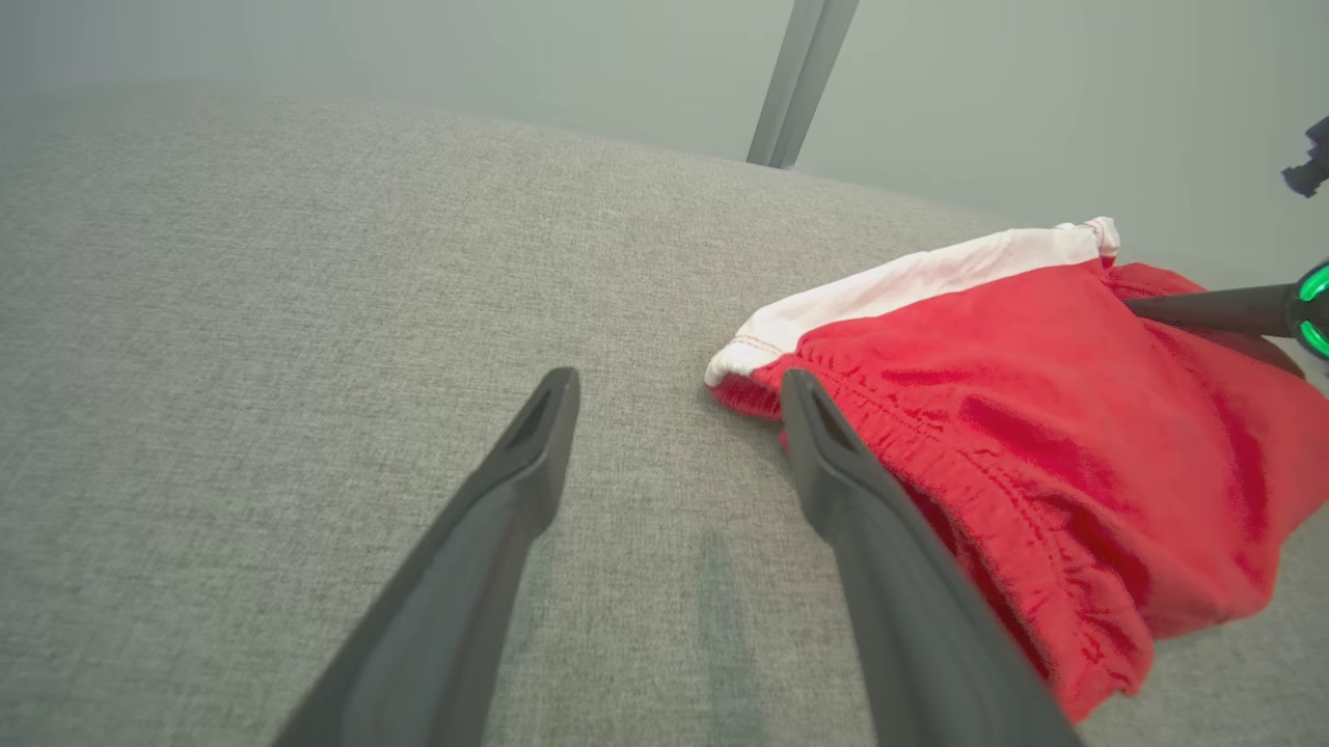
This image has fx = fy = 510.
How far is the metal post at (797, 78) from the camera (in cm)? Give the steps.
Real size: about 6.1 cm
Opposite edges: (774, 69), (823, 89)
Apparent size = sqrt((823 - 774)^2 + (89 - 69)^2) = 53 px
Distance from the camera = focal length * real size / apparent size = 510 * 6.1 / 53 = 58.7 cm
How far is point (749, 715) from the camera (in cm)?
11.2
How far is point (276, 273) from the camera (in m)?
0.169
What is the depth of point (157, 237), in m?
0.170
